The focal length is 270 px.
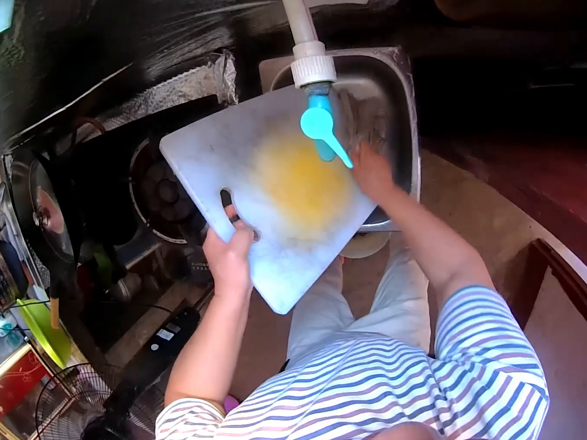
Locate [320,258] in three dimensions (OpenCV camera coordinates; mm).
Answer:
(43, 62, 421)

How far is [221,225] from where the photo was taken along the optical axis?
1.112ft

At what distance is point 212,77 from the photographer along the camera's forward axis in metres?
0.459

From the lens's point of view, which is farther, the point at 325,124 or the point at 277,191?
the point at 277,191

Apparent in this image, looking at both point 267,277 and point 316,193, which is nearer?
point 267,277

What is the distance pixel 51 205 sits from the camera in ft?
1.671

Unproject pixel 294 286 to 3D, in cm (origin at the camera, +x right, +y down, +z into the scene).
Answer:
(0.3, 9.8, 38.0)

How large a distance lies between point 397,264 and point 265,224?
464 mm

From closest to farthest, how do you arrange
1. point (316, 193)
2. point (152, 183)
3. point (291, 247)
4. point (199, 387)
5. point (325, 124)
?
point (325, 124), point (199, 387), point (291, 247), point (316, 193), point (152, 183)

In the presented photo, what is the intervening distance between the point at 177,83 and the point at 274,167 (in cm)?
31.8

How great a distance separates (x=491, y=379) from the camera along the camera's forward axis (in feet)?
0.445

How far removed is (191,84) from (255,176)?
0.947 ft

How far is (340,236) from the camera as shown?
0.456 meters

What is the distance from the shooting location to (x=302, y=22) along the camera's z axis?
0.220 meters

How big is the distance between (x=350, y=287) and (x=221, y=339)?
1.070 metres

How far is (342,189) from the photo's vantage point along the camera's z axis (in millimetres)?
475

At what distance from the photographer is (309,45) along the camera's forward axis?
22.8 centimetres

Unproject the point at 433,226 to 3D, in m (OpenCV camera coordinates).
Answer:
(0.218, 0.011, 0.373)

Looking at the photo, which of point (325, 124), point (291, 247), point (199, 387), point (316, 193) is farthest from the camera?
point (316, 193)

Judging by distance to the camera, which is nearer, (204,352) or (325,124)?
(325,124)

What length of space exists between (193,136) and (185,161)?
3.7 cm

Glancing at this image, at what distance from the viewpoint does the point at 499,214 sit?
2.976ft

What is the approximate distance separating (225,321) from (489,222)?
1174mm
